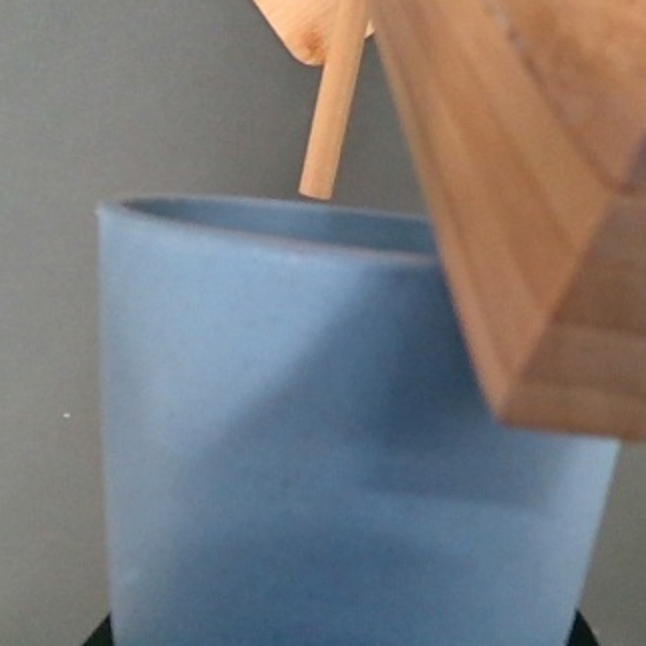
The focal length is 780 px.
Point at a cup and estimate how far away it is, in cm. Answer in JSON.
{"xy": [343, 538], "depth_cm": 8.7}
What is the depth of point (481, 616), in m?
0.097
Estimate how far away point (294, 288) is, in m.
0.077
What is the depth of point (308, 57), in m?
0.366
